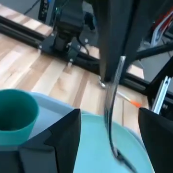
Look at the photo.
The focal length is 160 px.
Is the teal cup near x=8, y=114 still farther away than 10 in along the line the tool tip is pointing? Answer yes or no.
no

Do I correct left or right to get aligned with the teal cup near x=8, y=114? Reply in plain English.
Confirmed: left.

